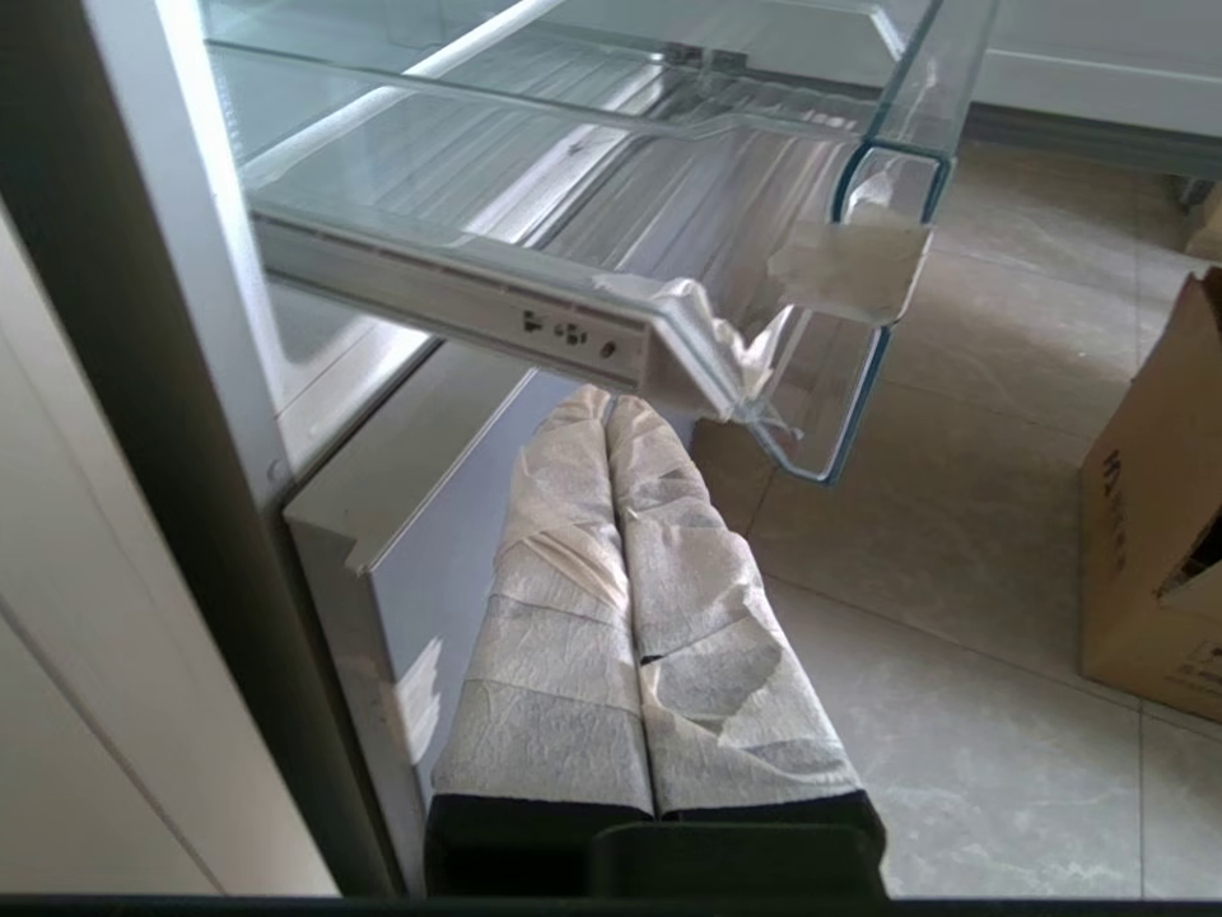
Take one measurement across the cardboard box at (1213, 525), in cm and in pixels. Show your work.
Actual size ≈ 63.8 cm
Edges: (1213, 270), (1213, 718)
Apparent size = 718 - 270 = 448 px
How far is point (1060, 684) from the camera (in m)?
1.166
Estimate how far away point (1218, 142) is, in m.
0.578
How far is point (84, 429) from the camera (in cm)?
29.2
